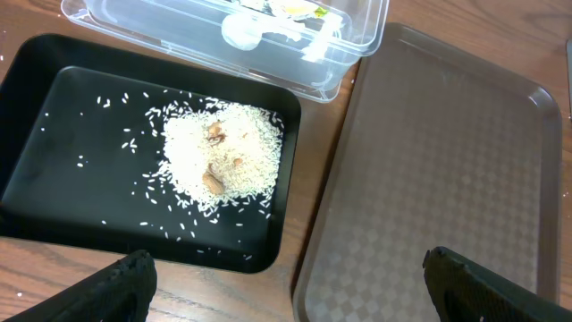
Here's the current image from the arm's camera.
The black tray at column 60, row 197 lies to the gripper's left.
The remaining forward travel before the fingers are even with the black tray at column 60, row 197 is six inches.
